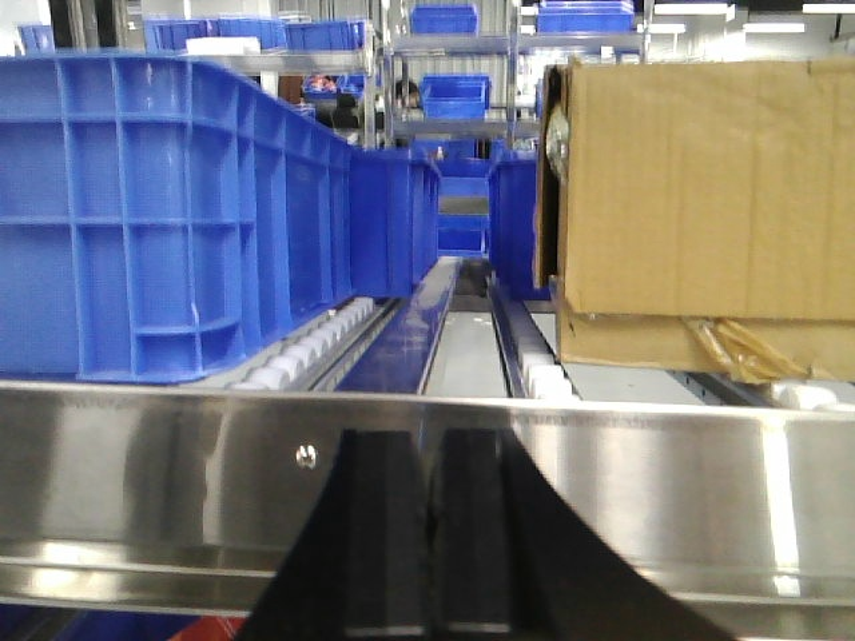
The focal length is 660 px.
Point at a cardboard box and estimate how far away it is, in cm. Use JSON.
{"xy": [702, 203], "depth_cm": 39.5}
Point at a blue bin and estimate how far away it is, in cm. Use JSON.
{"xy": [515, 172], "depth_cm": 73.3}
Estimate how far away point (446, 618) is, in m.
0.07
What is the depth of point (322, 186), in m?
0.58
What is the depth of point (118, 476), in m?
0.27
